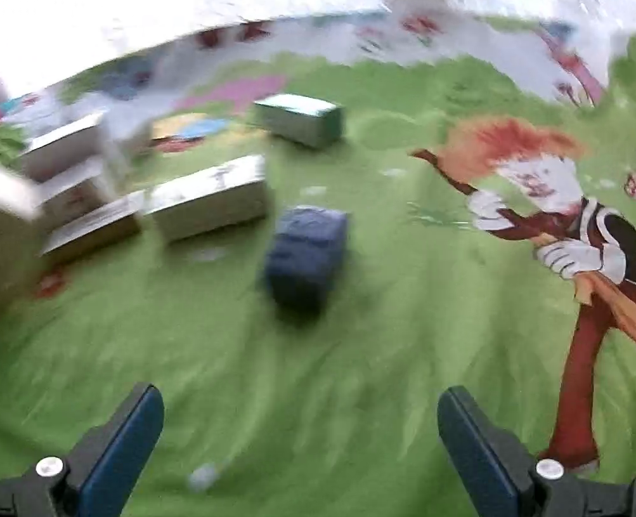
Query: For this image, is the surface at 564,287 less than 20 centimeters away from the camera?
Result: Yep.
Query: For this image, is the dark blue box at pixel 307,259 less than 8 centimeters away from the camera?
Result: Nope.
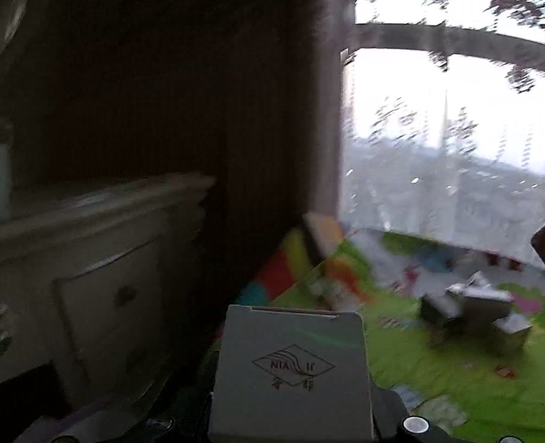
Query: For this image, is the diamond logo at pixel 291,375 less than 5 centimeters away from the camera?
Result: Nope.
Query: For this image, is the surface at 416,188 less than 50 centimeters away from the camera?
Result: Nope.
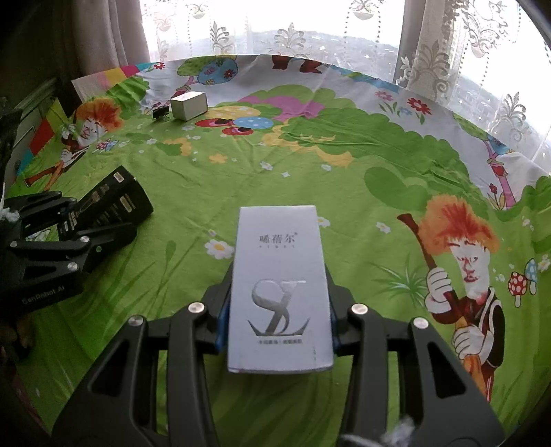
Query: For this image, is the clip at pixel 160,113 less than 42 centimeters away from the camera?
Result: Yep.
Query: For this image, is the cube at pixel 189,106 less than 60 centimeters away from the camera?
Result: Yep.
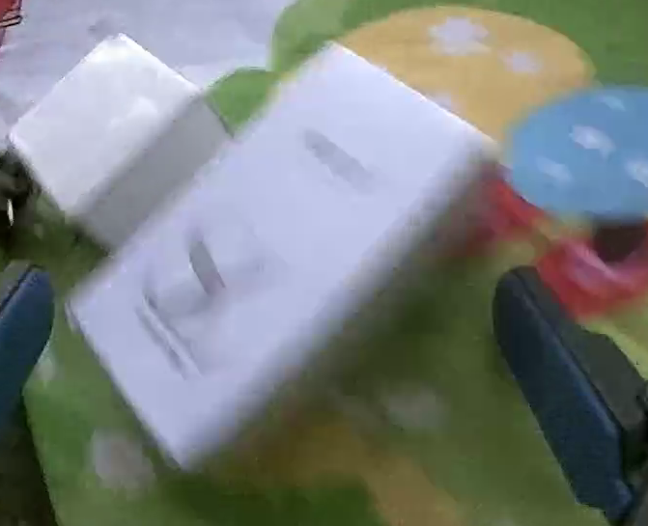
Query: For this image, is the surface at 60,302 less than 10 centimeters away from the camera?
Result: Nope.
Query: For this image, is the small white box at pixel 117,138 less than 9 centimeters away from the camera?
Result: Nope.
